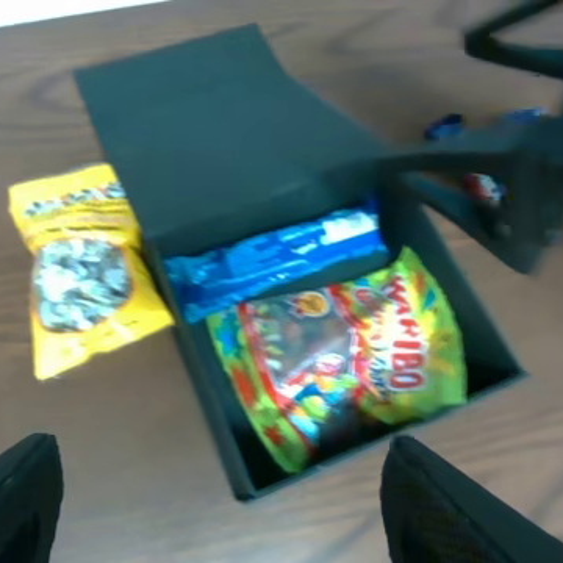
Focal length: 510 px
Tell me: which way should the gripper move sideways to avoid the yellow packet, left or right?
right

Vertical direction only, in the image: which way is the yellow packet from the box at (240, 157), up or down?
down

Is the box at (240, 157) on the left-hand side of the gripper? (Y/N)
N

